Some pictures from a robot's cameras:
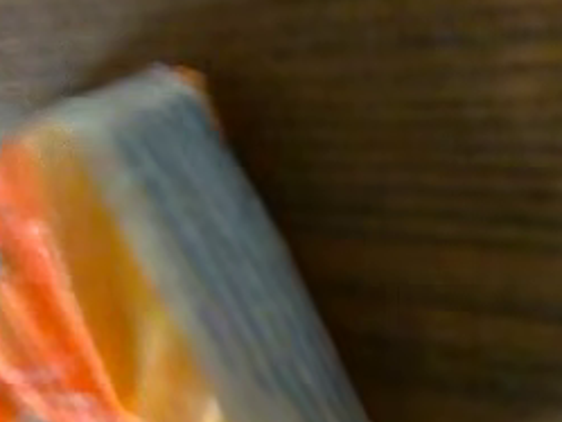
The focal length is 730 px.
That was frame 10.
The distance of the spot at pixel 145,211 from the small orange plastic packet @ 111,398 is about 2 centimeters.
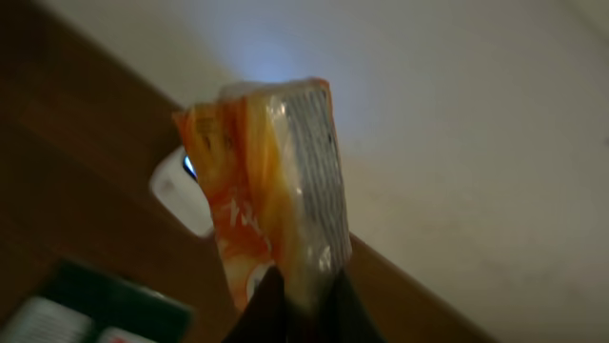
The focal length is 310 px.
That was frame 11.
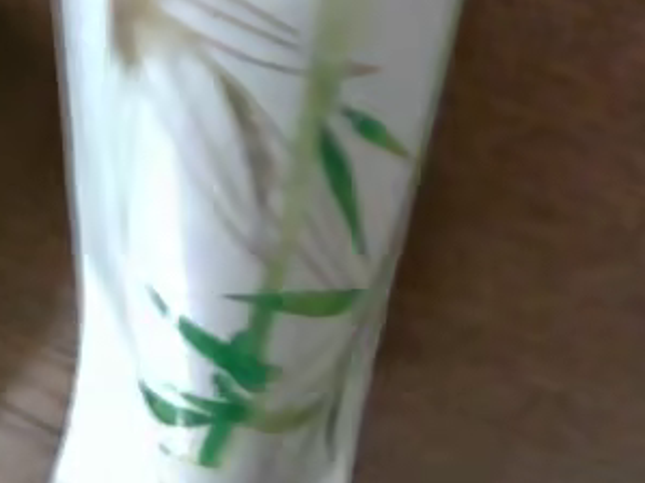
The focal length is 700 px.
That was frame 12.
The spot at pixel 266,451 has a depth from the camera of 7 centimeters.
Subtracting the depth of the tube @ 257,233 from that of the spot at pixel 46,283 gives 5 centimeters.
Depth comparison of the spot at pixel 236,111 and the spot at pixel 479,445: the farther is the spot at pixel 479,445.
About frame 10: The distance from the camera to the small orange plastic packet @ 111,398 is 7 centimeters.
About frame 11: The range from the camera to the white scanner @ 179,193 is 40 centimeters.
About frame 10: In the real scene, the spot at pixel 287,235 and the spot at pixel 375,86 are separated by 2 centimeters, point to point.
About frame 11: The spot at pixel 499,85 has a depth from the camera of 37 centimeters.
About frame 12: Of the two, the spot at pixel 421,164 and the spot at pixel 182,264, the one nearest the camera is the spot at pixel 182,264.
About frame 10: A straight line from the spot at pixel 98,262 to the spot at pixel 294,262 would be 3 centimeters long.
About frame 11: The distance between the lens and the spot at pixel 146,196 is 38 centimeters.
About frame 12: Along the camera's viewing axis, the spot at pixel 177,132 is 7 centimeters out.
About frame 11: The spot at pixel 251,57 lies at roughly 42 centimeters from the camera.
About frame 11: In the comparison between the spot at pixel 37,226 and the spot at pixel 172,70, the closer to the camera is the spot at pixel 37,226.
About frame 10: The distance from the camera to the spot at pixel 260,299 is 8 centimeters.
